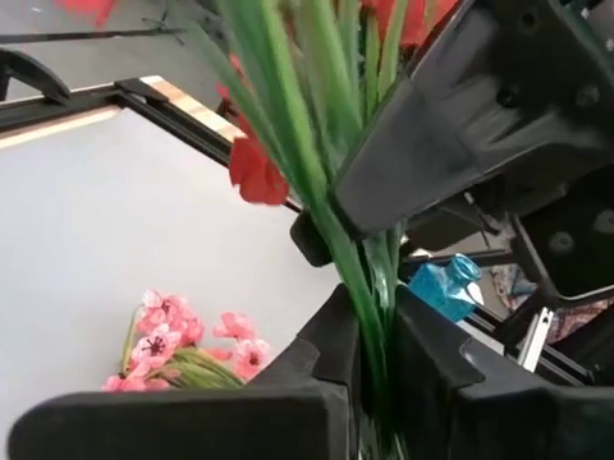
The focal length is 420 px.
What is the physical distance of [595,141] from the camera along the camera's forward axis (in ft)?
0.338

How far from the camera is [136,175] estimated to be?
0.516m

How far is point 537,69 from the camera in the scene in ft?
0.346

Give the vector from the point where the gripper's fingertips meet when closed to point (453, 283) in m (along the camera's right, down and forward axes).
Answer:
(0.176, 0.050, 0.424)

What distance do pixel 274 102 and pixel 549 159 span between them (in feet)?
0.254

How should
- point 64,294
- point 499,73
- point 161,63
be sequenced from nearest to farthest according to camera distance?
point 499,73, point 64,294, point 161,63

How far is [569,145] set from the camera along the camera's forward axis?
0.105 m

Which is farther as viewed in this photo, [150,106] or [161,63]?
[161,63]

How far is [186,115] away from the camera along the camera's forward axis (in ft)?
2.283

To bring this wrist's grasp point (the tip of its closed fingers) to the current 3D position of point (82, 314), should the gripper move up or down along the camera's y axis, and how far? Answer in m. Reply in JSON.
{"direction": "down", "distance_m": 0.048}

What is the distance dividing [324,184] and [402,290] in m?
0.032

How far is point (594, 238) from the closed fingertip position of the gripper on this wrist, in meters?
0.090

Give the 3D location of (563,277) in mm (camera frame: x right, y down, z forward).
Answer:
(96, 18, 148)

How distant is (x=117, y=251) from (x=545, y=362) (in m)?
0.700

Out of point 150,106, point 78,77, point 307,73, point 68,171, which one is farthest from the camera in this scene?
point 78,77

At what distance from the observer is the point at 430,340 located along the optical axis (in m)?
0.072

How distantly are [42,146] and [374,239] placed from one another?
49.5 cm

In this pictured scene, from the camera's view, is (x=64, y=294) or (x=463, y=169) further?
(x=64, y=294)

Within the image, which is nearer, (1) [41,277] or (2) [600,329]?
(1) [41,277]

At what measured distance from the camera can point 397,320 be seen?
0.278ft

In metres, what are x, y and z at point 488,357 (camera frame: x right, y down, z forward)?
(0.029, 0.021, 0.065)

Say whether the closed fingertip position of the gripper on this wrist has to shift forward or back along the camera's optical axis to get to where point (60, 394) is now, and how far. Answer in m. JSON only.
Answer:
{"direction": "forward", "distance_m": 0.184}

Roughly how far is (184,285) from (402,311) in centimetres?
36.6

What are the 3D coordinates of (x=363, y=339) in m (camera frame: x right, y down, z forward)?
(0.011, 0.022, 0.081)

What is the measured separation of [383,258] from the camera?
3.66 inches

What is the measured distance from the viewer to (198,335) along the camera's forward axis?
36.0 cm

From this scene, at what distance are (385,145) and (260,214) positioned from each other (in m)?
0.509
